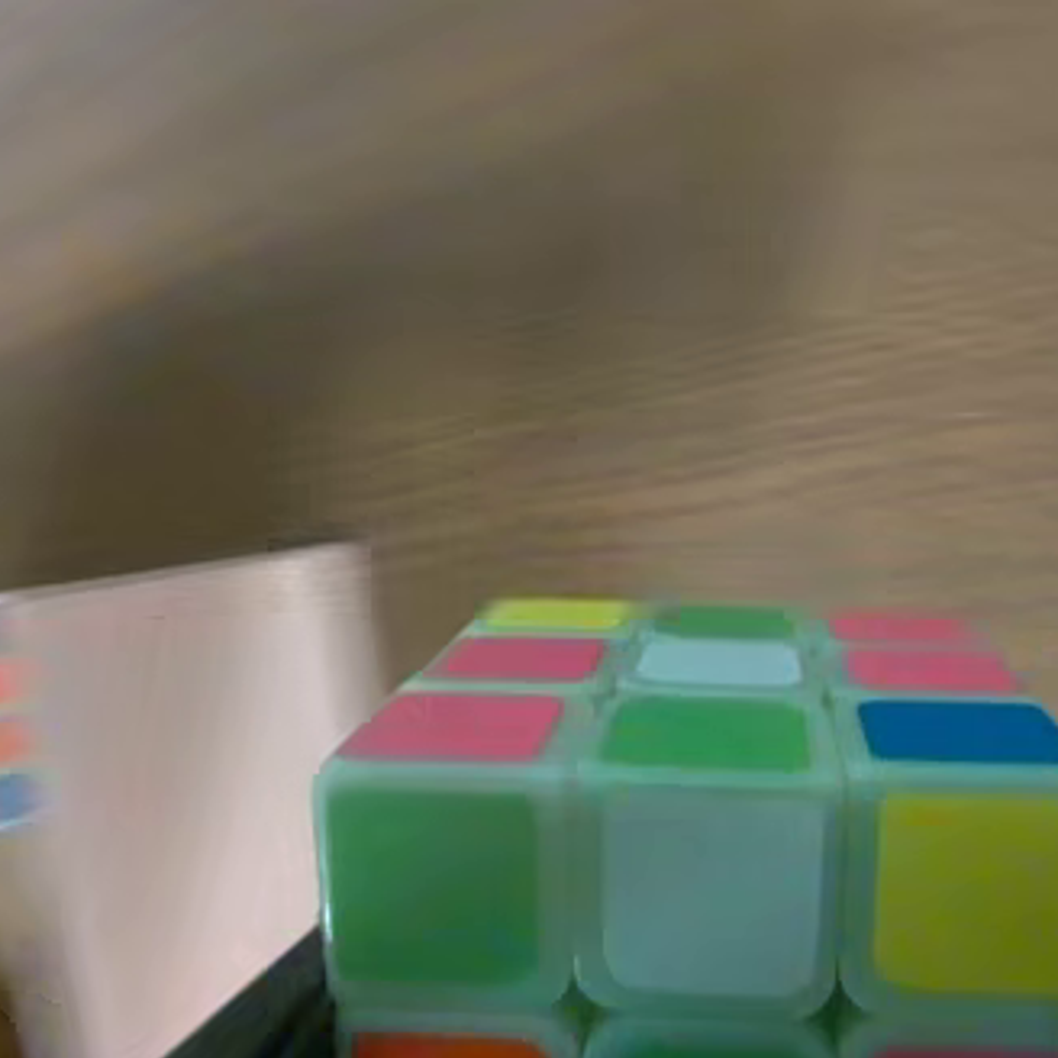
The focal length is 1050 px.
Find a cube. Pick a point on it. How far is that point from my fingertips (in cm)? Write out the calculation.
Where the fingertips would meet: at (669, 961), depth ~ 9.5 cm
Cube: at (704, 801), depth ~ 7.0 cm
Ahead = object depth - fingertip depth = 7.0 - 9.5 = -2.5 cm
Right of the fingertips ~ 0.2 cm
Down from the fingertips ~ -2.0 cm
Total distance = sqrt(ahead**2 + right**2 + down**2) = sqrt((-2.5)**2 + 0.2**2 + (-2.0)**2) = 3.2 cm
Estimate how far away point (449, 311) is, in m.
0.260
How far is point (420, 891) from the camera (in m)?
0.072
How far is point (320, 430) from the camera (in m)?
0.285
